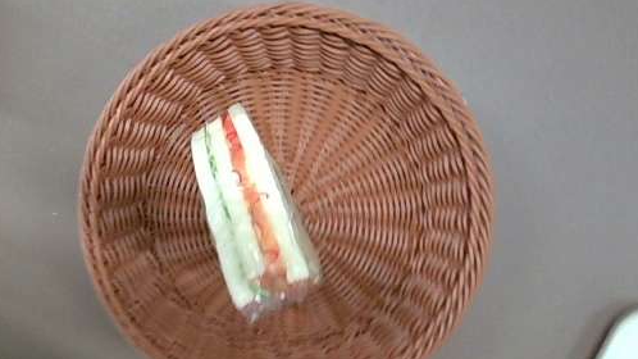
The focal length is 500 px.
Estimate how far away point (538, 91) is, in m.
0.38
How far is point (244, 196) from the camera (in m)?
0.31
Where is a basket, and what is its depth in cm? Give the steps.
Position in the image: (373, 139)
Opposite edges: (80, 206), (491, 206)
Size in the image = 491 − 80 = 411 px
Physical size ≈ 29.0 cm
Distance = focal length × physical size / size in the image = 500 × 29.0 / 411 = 35.3 cm
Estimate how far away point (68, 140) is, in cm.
40.7
